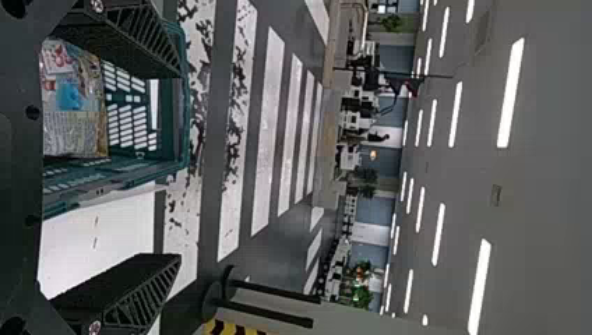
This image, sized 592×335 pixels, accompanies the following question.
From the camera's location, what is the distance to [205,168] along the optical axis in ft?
7.385

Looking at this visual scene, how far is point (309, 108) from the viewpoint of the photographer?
17.483 ft

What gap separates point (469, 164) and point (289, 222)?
2976 mm

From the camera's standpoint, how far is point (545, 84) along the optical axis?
2.855 meters

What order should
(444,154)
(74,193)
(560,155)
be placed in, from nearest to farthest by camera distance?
(74,193), (560,155), (444,154)

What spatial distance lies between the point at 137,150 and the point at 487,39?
17.785ft

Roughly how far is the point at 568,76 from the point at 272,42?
2.713 m

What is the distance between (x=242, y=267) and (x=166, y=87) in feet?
9.894

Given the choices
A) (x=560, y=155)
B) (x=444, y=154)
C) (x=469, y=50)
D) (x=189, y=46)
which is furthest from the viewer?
(x=444, y=154)

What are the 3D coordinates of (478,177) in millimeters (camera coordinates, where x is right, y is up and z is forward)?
(2582, -169, 4270)

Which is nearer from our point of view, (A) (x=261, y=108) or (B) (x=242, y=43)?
(B) (x=242, y=43)

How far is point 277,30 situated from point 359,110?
619.8 centimetres

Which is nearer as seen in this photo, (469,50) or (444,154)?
(469,50)

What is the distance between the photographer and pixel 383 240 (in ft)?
46.925

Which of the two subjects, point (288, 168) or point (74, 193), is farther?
point (288, 168)

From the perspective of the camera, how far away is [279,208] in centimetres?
428.0

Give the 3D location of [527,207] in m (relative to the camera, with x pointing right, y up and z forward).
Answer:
(2.231, -0.399, 2.898)

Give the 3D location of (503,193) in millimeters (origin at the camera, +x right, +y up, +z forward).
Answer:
(2372, -313, 3440)

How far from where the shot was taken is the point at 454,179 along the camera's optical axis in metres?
5.433

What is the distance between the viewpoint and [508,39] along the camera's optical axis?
149.66 inches

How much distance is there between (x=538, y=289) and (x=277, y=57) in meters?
3.366

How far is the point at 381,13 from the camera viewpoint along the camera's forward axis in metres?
13.571

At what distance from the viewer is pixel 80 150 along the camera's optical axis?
1.329 feet
